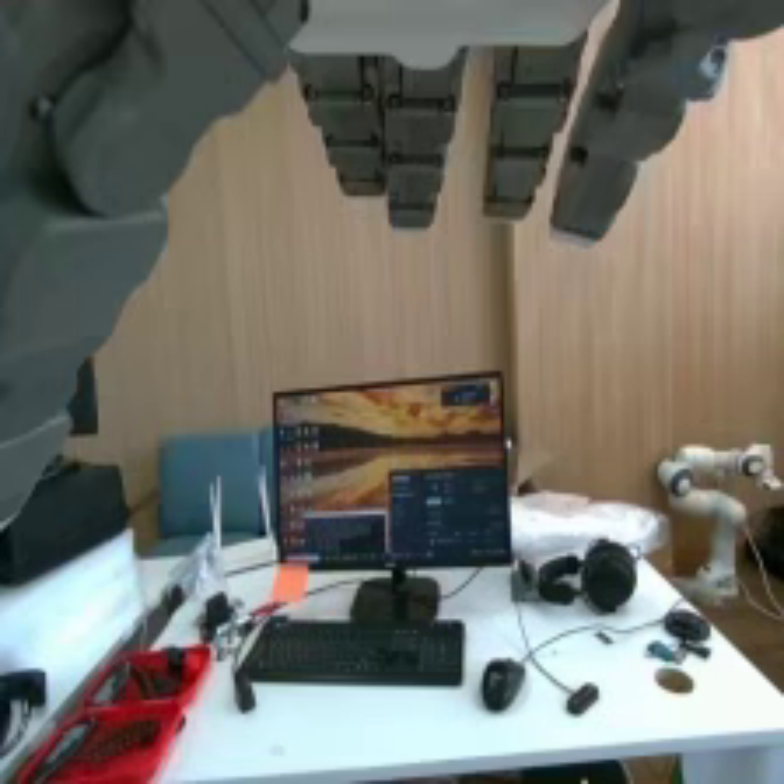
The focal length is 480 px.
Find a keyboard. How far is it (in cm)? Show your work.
Position in the image: (355, 652)
Opposite edges: (254, 648), (460, 655)
Span in pixels = √((460 − 254)² + (655 − 648)²) = 206 px
Actual span ≈ 41.6 cm
Depth = focal length × actual span / span in pixels = 480 × 41.6 / 206 = 96.9 cm
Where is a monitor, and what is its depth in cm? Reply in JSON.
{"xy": [390, 463], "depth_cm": 107.1}
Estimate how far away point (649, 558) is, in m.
2.532
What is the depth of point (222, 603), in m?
1.083
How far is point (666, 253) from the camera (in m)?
2.437
